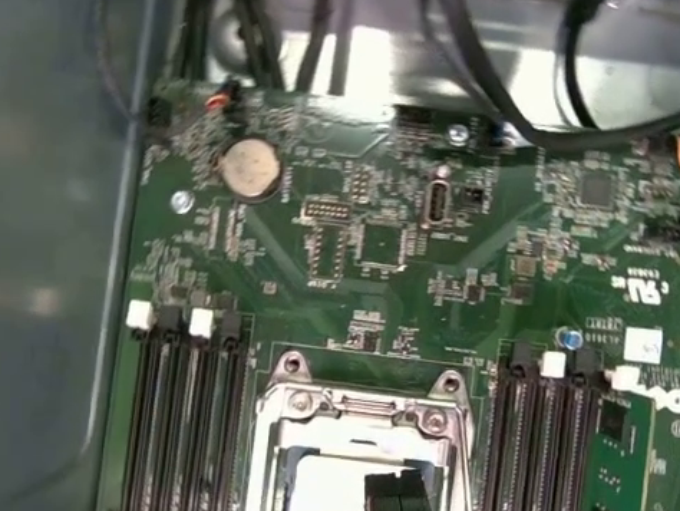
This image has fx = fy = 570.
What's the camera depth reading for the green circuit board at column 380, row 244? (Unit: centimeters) 20.2 cm
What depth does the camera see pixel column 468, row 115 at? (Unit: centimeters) 20.3 cm
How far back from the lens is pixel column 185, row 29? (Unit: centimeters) 22.3 cm
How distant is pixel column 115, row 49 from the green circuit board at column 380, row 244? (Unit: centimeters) 10.7 cm
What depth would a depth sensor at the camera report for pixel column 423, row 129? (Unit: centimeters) 20.3 cm
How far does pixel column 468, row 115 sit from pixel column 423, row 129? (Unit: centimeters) 1.7 cm
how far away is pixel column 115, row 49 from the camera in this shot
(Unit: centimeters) 18.3 cm
